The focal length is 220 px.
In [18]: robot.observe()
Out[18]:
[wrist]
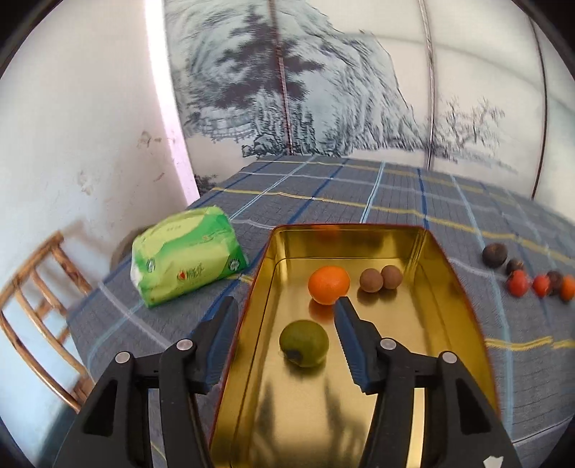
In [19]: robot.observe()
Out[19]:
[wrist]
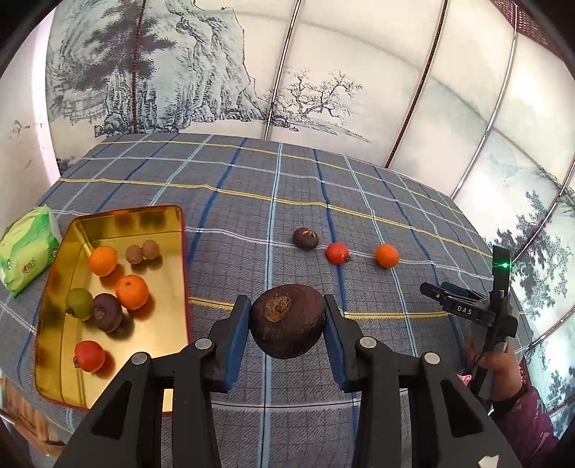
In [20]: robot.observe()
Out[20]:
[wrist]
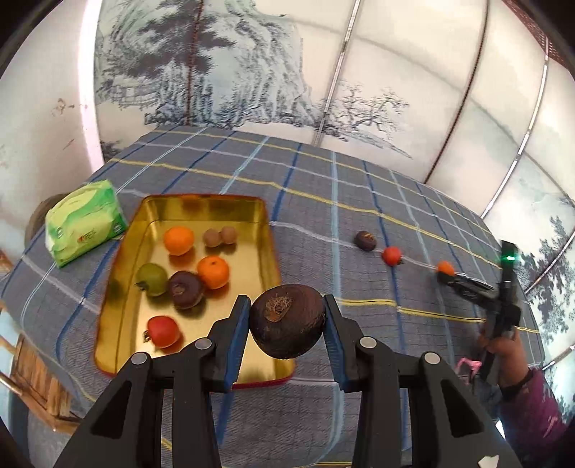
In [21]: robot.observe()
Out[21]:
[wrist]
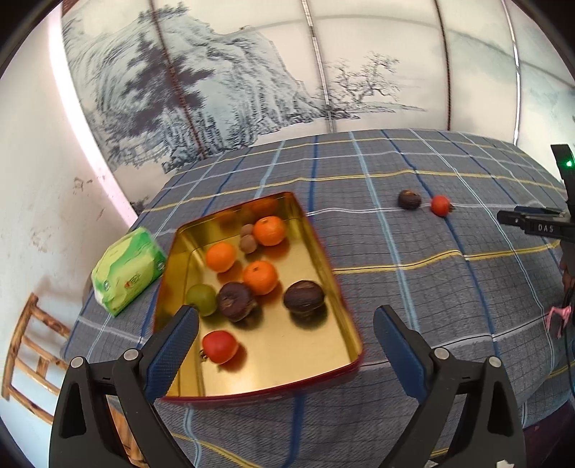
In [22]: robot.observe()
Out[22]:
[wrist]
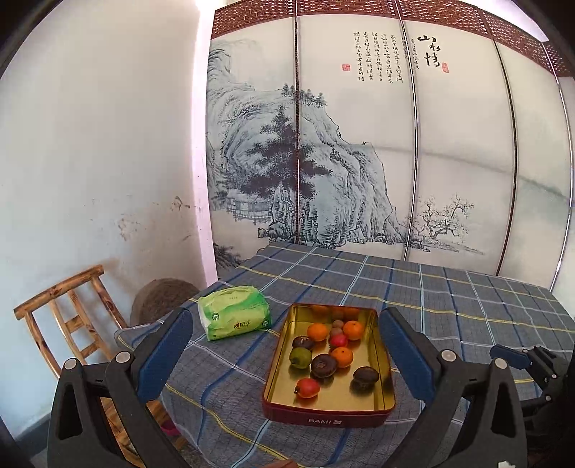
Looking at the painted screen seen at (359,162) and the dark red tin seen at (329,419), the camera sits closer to the dark red tin.
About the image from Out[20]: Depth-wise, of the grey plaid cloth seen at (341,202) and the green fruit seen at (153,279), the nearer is the green fruit.
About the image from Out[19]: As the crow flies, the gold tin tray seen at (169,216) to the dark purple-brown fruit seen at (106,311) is 0.15 m.
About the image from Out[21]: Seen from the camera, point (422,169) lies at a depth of 0.37 m.
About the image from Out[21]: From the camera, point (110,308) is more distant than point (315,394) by 0.09 m.
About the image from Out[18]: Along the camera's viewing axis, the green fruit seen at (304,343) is 0.15 m out.
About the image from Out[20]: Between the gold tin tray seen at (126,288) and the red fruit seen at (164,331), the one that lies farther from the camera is the gold tin tray.
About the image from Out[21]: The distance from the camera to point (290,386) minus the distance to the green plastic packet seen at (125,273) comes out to -0.13 m.
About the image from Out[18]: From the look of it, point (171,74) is 0.64 m from the camera.
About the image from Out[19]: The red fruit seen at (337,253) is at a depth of 0.30 m.
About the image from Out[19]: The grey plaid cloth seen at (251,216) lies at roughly 0.35 m from the camera.
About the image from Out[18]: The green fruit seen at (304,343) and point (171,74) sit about 1.05 m from each other.
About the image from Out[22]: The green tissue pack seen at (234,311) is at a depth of 0.40 m.
